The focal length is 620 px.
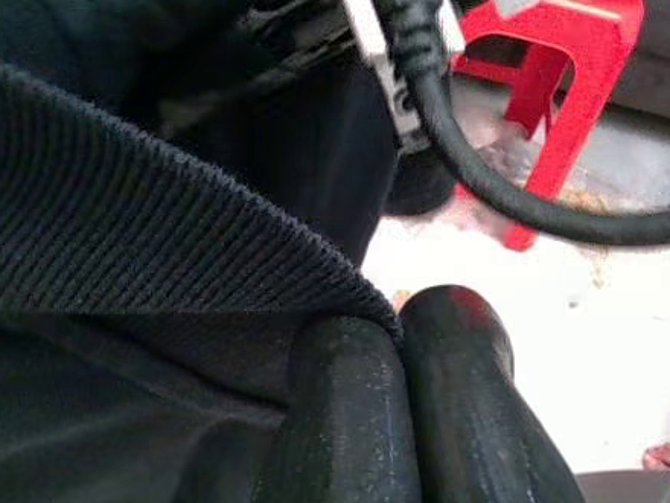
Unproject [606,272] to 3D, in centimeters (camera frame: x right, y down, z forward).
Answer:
(46.4, 3.6, 104.1)

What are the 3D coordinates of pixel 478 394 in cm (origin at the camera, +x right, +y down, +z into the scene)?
(1.6, 1.6, 6.6)

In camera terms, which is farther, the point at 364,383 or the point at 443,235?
the point at 443,235

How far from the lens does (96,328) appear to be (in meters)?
0.107

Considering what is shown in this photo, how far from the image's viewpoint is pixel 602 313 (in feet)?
3.273

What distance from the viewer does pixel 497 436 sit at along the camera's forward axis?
0.199 ft

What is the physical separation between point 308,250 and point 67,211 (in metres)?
0.030

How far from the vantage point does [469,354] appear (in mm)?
72

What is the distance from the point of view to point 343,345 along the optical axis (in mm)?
75

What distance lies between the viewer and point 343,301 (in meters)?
0.084

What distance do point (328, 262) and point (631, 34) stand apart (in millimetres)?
835

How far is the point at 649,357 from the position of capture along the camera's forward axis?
970mm

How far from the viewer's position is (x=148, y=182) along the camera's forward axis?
0.073 metres

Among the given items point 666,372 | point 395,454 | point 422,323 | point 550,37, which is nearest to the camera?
point 395,454

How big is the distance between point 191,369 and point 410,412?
66 millimetres

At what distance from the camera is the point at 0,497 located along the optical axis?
0.133 metres

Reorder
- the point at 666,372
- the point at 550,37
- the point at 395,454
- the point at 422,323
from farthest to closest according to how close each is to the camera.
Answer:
the point at 666,372, the point at 550,37, the point at 422,323, the point at 395,454

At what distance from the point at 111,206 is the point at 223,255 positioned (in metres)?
0.014

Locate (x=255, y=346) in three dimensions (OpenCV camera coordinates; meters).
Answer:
(-0.014, 0.016, 0.105)

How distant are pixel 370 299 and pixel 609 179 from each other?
125.9 cm

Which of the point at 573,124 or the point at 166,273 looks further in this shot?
the point at 573,124

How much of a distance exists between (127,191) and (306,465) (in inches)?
1.51

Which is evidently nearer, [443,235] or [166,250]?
[166,250]
